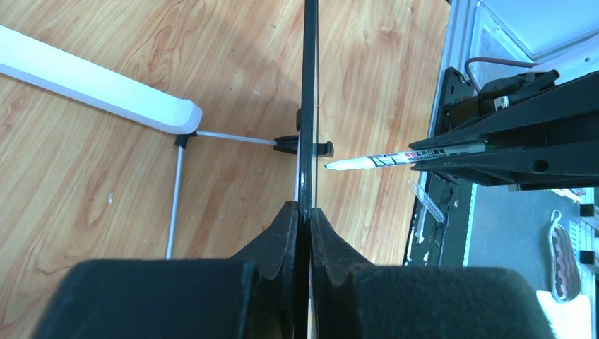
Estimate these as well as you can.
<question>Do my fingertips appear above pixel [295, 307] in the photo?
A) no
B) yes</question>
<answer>B</answer>
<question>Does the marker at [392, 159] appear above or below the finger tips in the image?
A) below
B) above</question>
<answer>B</answer>
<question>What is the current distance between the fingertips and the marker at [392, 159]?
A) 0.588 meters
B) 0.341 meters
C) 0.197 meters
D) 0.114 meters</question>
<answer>D</answer>
